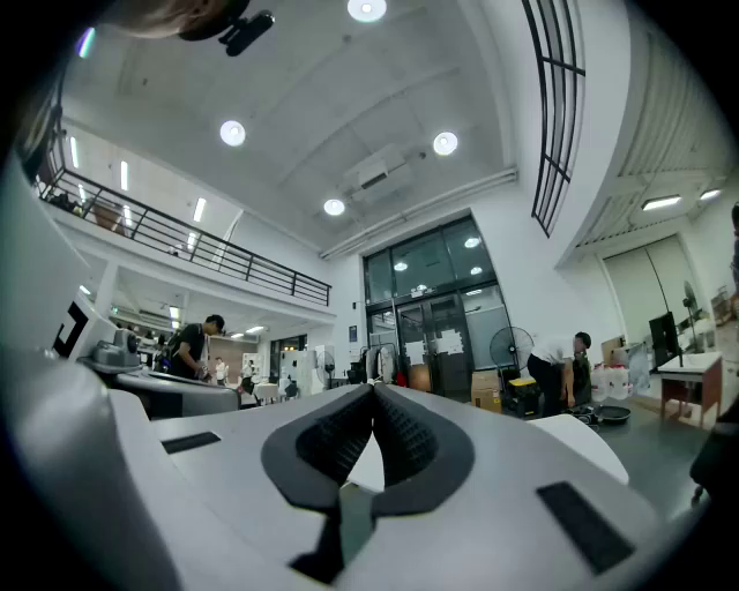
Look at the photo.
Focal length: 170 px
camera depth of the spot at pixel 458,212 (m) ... 4.5
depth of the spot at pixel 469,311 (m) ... 4.0
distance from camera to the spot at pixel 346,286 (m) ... 6.0
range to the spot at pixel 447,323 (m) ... 4.2
